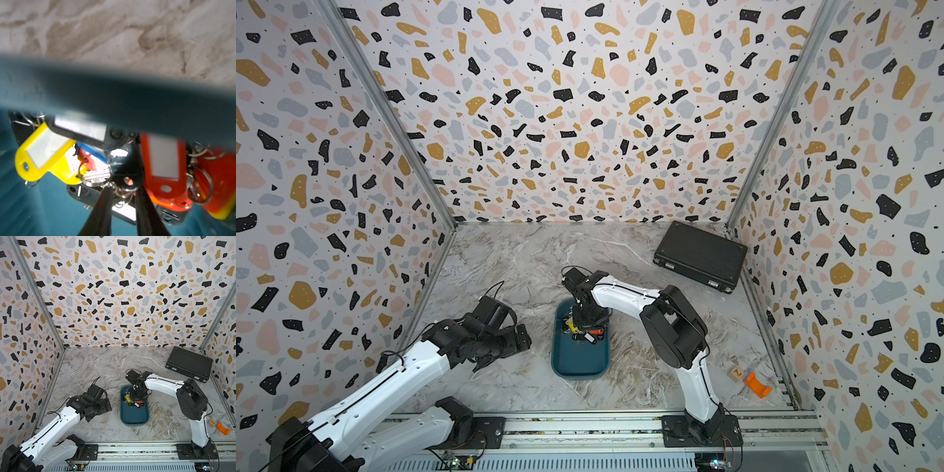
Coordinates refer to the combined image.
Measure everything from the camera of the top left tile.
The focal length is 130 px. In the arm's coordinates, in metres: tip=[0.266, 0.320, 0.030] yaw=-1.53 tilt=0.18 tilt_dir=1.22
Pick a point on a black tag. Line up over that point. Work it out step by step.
Black tag: pixel (127, 180)
Where the gripper would land: (125, 193)
Error right in the picture ≈ 0.003 m
Error up in the picture ≈ 0.021 m
Picture right, in the arm's axes = (cos(yaw), sin(yaw)) = (cos(-1.53), sin(-1.53)) = (0.041, -0.999)
Picture up, in the arm's axes = (-sin(yaw), cos(yaw)) = (0.999, 0.041)
Move = error right × picture right + error up × picture up = 0.003 × (0.041, -0.999) + 0.021 × (0.999, 0.041) = (0.021, -0.002) m
New position = tip + move = (0.266, 0.320) + (0.021, -0.002) = (0.287, 0.318) m
Distance to move = √(0.021² + (-0.002)²) = 0.021 m
Already lined up (within 0.02 m)? 0.021 ≥ 0.02, so no
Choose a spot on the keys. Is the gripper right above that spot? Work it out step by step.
Keys: pixel (163, 169)
Where the gripper would land: (125, 193)
Error right in the picture ≈ 0.021 m
Error up in the picture ≈ 0.032 m
Picture right, in the arm's axes = (cos(yaw), sin(yaw)) = (cos(-1.53), sin(-1.53)) = (0.041, -0.999)
Picture up, in the arm's axes = (-sin(yaw), cos(yaw)) = (0.999, 0.041)
Move = error right × picture right + error up × picture up = 0.021 × (0.041, -0.999) + 0.032 × (0.999, 0.041) = (0.033, -0.020) m
New position = tip + move = (0.266, 0.320) + (0.033, -0.020) = (0.299, 0.300) m
Distance to move = √(0.033² + (-0.020)²) = 0.039 m
Lined up (within 0.02 m)? 0.039 ≥ 0.02, so no
